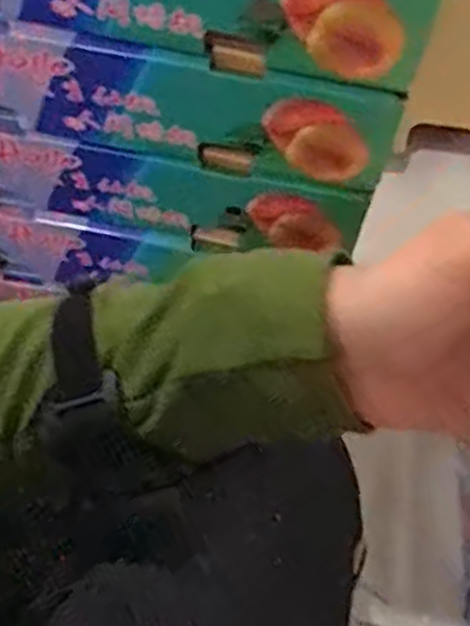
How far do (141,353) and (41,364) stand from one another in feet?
0.16

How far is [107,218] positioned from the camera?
651 millimetres

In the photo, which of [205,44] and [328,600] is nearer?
[205,44]

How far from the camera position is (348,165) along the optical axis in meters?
0.56

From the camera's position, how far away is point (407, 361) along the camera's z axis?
10.85 inches

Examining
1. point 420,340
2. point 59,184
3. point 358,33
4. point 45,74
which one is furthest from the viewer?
point 59,184

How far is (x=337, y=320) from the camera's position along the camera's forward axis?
0.27 meters

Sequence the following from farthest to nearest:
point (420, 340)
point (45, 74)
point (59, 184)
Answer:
point (59, 184), point (45, 74), point (420, 340)

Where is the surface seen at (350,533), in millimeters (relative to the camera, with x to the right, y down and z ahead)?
(90, 171, 646)

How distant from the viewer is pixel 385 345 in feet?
0.89

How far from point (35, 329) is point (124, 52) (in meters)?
0.25

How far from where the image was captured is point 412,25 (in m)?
0.45

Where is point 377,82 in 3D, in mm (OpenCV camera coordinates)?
(91, -146, 490)

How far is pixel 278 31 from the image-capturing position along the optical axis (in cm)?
46.6

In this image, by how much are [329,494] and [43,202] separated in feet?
1.08

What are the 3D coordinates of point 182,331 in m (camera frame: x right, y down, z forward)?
(-0.020, 0.007, 0.304)

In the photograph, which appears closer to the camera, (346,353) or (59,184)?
(346,353)

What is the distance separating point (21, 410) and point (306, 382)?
120 mm

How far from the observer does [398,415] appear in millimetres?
303

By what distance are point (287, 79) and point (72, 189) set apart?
0.21 m

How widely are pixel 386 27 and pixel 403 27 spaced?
0.01m

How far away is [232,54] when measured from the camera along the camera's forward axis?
49.2 cm
